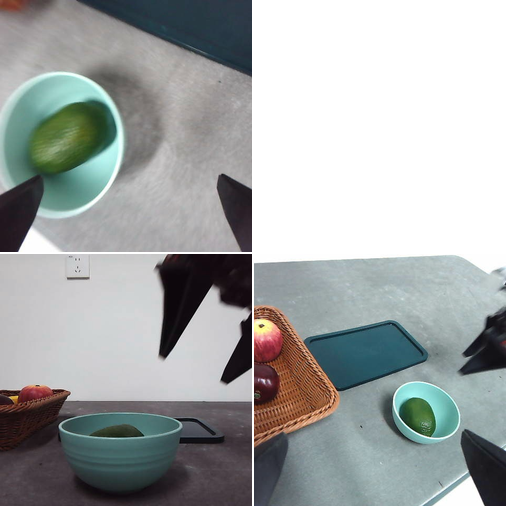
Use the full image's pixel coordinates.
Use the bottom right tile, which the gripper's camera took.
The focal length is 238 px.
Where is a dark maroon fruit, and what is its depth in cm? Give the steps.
Pixel: (256, 382)
Endpoints: (258, 363), (258, 404)
Apparent size = 404 − 363 = 41 px
True size ≈ 6.5 cm
Depth = focal length × true size ÷ apparent size = 238 × 6.5 ÷ 41 = 37.7 cm
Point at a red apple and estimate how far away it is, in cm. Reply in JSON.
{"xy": [262, 341], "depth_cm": 41.7}
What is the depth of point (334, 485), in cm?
34.9
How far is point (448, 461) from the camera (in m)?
0.414
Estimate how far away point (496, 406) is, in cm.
52.4
